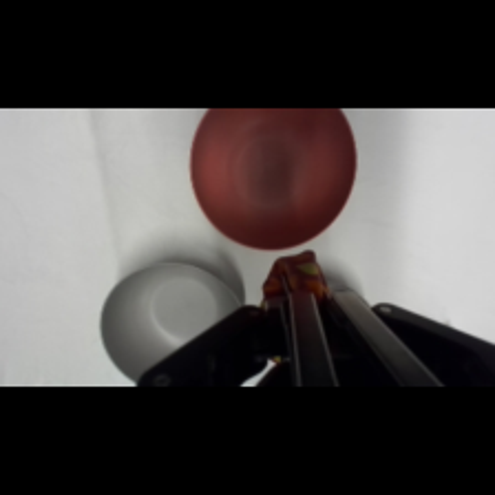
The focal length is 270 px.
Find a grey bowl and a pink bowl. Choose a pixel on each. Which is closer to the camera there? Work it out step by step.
Grey bowl: pixel (166, 314), depth ≈ 37.8 cm
Pink bowl: pixel (272, 177), depth ≈ 34.0 cm
Comparison: 34.0 < 37.8
Closer: pink bowl
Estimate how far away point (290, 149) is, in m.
0.332
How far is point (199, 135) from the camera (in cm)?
27.7
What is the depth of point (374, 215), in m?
0.356
